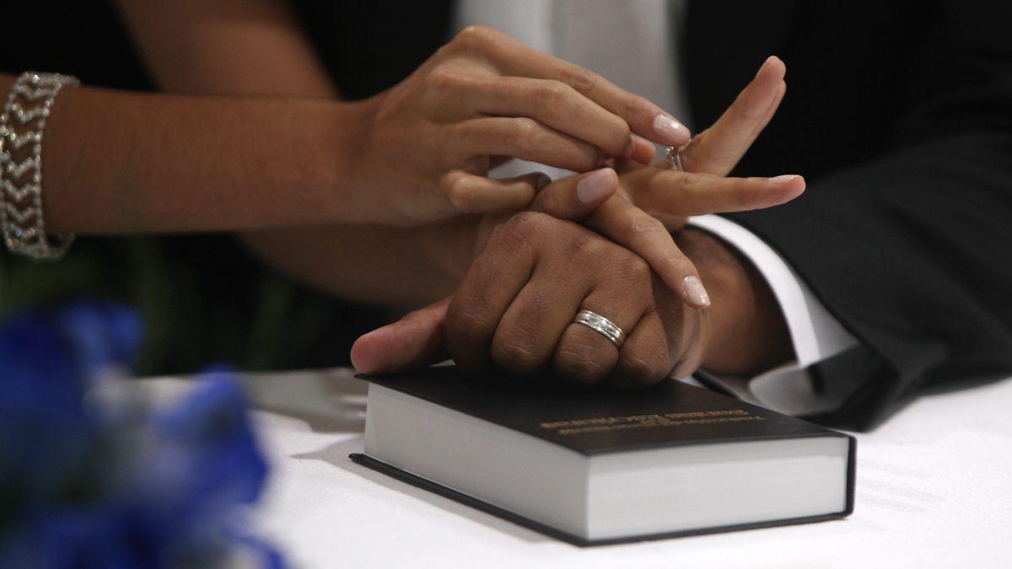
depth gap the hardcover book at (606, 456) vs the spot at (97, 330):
9.6 centimeters
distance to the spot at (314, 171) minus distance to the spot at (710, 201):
10.6 centimeters
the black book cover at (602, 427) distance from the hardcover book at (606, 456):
2.0 centimeters
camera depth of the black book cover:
50.8 centimeters
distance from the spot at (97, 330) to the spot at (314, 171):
35.5 centimeters
